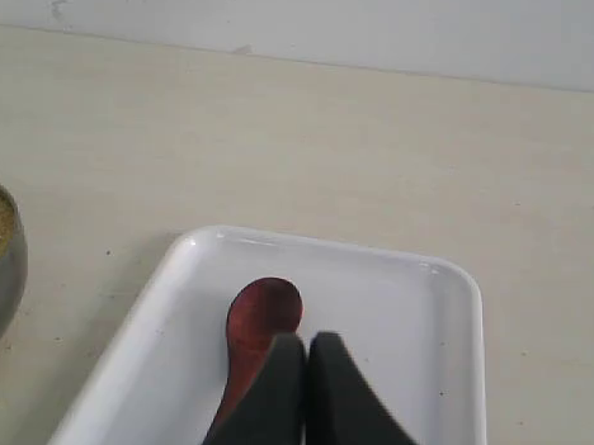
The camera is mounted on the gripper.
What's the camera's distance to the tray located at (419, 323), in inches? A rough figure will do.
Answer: Depth: 15 inches.
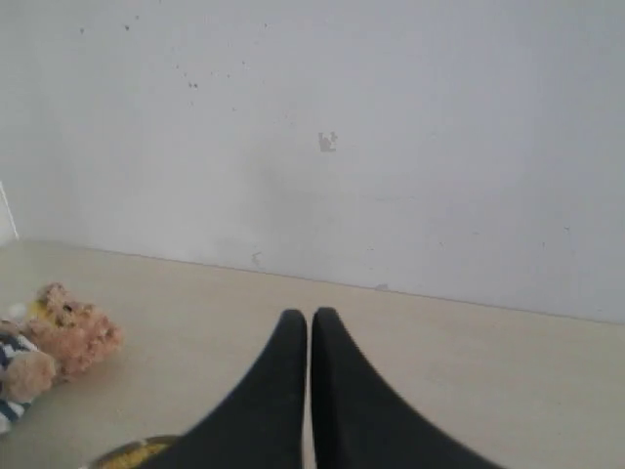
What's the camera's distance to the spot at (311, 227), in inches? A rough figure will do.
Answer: Depth: 29 inches.
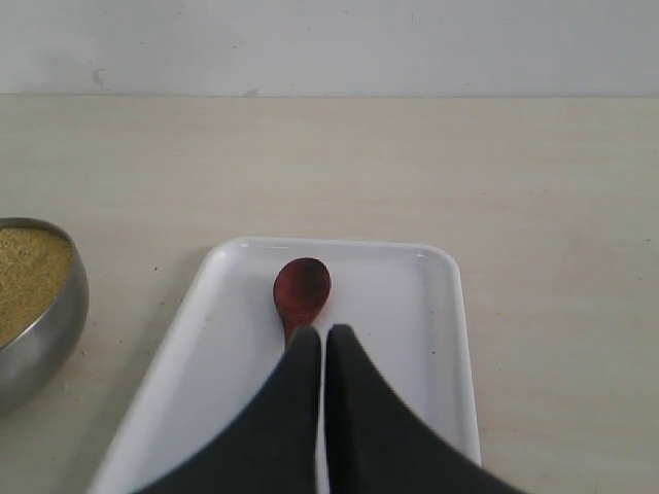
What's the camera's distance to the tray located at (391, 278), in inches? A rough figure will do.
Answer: Depth: 16 inches.
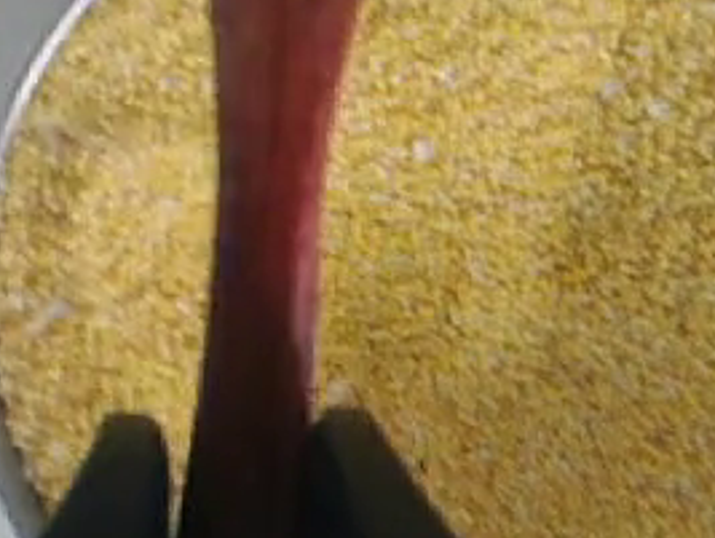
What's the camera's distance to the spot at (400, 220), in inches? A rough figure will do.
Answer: Depth: 8 inches.
